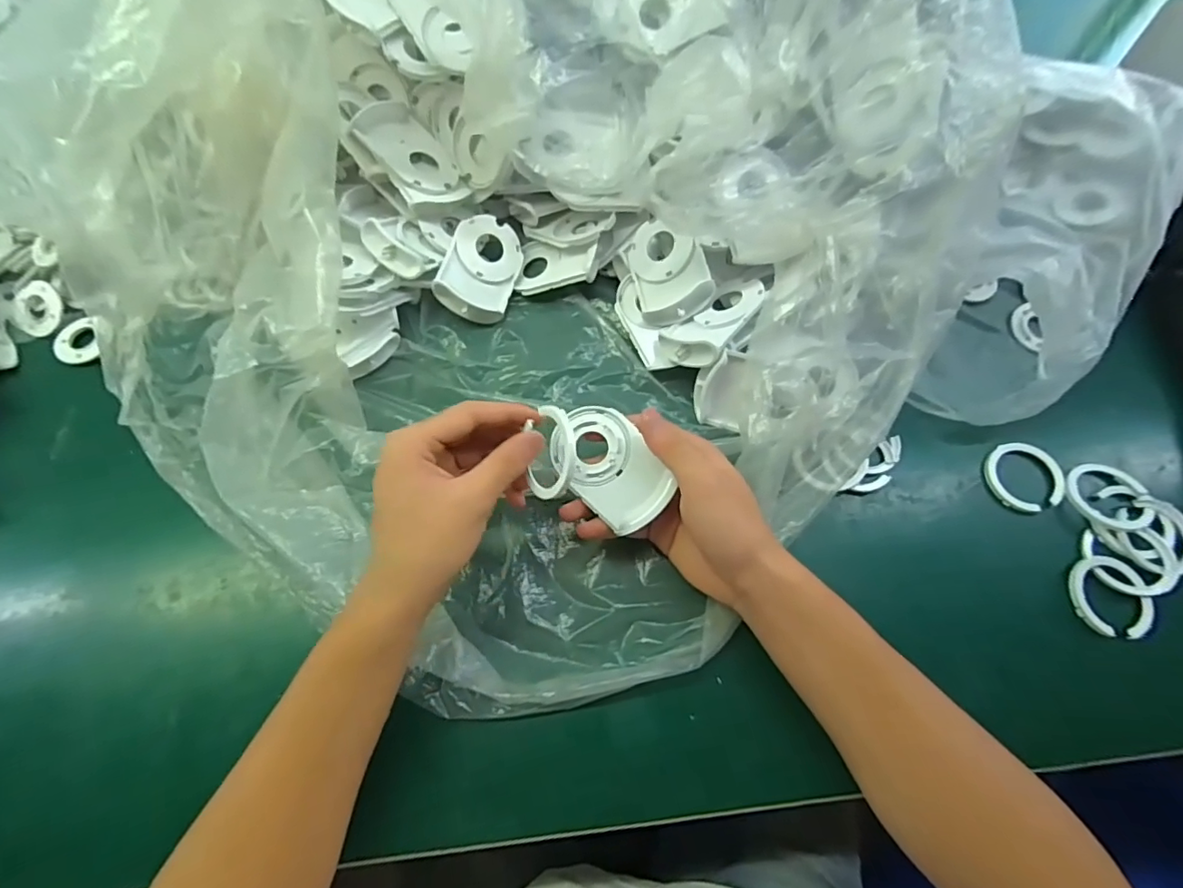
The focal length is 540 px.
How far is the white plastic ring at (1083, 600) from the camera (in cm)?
34.4
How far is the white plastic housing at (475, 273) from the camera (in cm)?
43.6
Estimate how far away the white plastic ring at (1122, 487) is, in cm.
36.7
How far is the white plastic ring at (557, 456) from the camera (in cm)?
29.0
